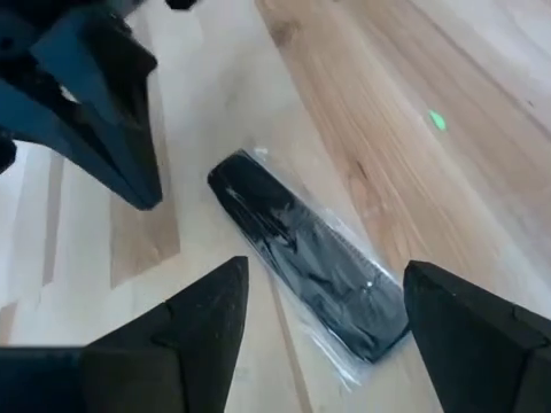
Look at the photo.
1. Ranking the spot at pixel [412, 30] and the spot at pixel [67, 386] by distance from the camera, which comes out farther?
the spot at pixel [412, 30]
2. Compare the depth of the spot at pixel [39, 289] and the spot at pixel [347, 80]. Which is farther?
the spot at pixel [39, 289]
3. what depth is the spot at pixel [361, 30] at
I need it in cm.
20.6 cm
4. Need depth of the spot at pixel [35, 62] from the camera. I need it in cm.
16.6 cm
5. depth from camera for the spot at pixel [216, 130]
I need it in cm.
22.2 cm
